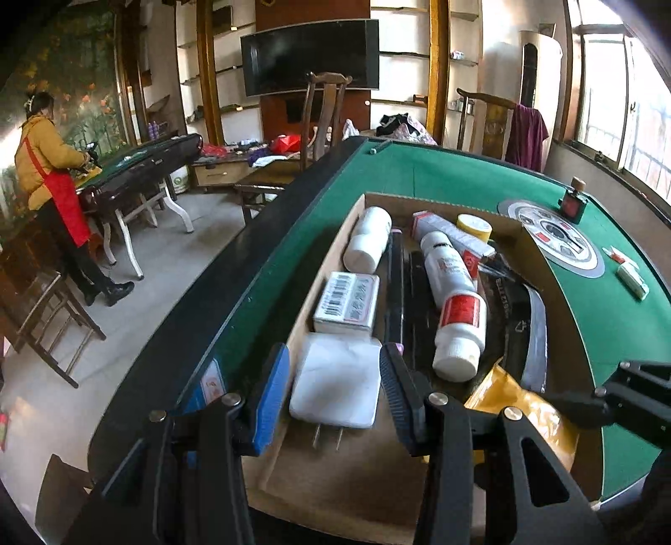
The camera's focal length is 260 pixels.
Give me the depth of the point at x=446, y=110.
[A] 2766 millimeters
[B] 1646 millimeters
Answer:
[B]
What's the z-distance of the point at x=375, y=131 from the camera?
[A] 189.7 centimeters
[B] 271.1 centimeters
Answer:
[A]
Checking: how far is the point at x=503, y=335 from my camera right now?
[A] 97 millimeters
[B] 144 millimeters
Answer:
[B]
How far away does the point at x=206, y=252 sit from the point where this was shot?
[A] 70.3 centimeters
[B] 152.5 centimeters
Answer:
[B]
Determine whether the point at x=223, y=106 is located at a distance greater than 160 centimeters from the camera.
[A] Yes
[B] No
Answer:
[A]
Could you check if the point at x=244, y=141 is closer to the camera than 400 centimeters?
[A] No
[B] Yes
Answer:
[B]
